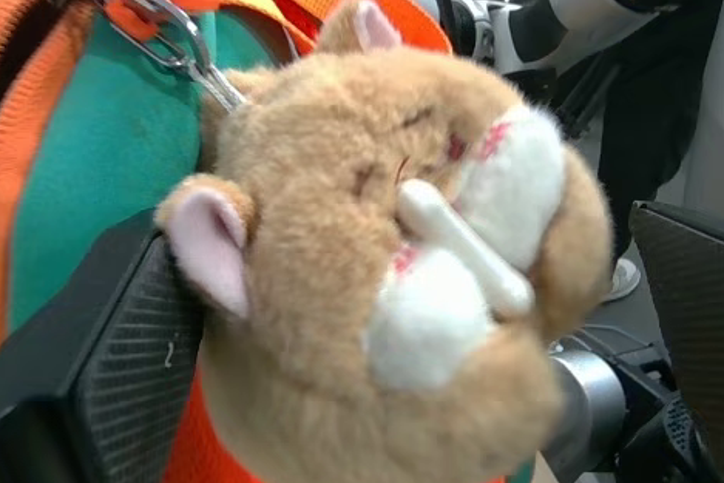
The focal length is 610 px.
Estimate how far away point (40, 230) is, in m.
0.094
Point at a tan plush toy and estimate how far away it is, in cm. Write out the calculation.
Location: (392, 233)
Edge pixels: (199, 175), (556, 384)
Size in the image = √((556 - 199)² + (384 - 175)²) = 414 px
Real size ≈ 5.9 cm
Distance = focal length × real size / size in the image = 610 × 5.9 / 414 = 8.7 cm
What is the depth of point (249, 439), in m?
0.086
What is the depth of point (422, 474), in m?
0.078
